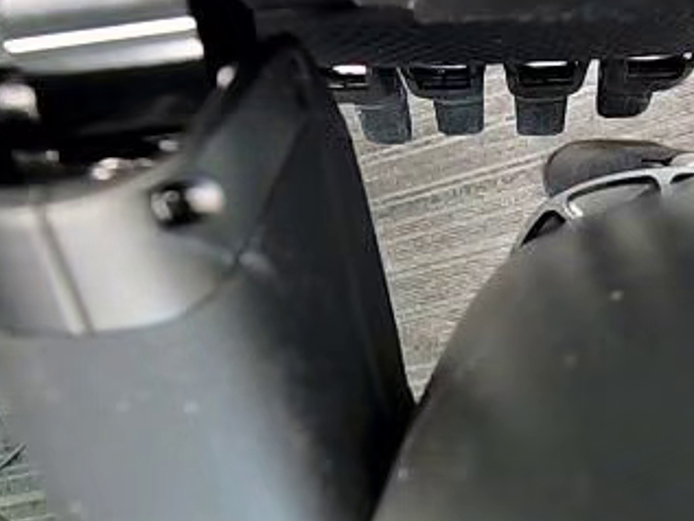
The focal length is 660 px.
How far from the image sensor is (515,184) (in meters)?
0.63

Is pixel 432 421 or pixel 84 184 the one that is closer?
pixel 84 184

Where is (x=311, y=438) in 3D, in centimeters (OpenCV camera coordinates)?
(-0.3, 1.6, 6.2)

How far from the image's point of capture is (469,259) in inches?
25.95

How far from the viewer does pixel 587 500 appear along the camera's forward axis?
0.06 meters

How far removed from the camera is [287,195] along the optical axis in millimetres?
60

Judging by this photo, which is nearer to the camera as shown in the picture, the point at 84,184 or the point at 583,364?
the point at 84,184

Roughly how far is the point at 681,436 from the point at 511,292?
0.04m

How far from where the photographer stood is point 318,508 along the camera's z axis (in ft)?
0.21

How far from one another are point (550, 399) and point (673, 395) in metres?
0.01

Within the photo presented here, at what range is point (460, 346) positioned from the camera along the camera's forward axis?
99 mm

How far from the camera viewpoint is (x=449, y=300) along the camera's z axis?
67.5 centimetres

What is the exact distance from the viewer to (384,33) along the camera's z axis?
7.8cm

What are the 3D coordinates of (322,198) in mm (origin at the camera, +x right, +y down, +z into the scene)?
(-2, -6, 64)

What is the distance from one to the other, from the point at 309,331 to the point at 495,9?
3.4 centimetres

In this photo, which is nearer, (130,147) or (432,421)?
(130,147)

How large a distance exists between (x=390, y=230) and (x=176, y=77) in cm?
62.9

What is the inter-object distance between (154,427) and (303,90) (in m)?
0.03

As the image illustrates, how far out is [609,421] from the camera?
0.07m

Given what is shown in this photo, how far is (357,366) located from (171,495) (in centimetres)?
1.9

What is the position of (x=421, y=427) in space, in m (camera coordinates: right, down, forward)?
(0.009, 0.021, 0.083)
